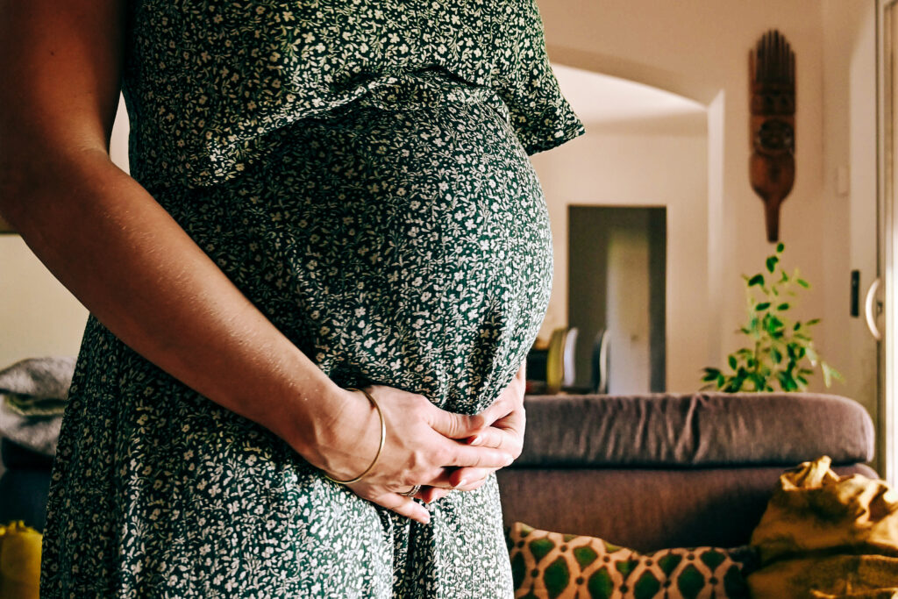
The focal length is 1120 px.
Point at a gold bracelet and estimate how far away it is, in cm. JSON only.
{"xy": [378, 448], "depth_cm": 91.5}
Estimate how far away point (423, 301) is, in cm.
93.7
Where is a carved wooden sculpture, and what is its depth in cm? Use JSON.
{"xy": [772, 124], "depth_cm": 313.2}
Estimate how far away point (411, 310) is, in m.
0.934
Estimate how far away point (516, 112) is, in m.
1.067
